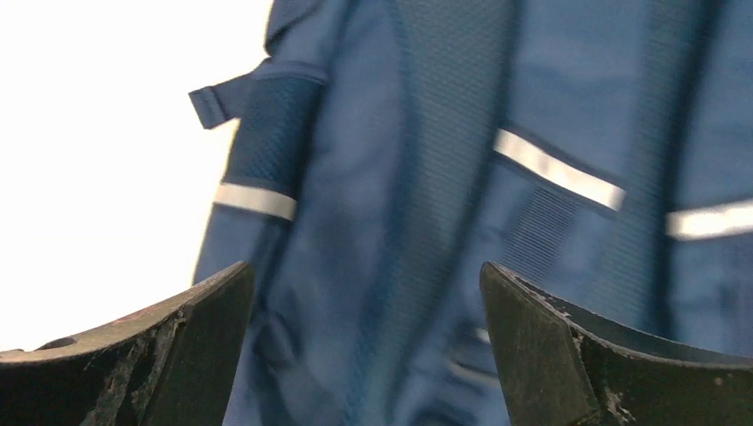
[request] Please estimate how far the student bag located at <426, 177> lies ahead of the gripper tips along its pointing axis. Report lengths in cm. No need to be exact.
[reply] 5
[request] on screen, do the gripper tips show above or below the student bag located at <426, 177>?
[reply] below
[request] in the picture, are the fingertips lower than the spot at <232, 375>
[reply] no
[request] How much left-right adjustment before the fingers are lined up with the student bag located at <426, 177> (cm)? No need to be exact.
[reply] right: 3
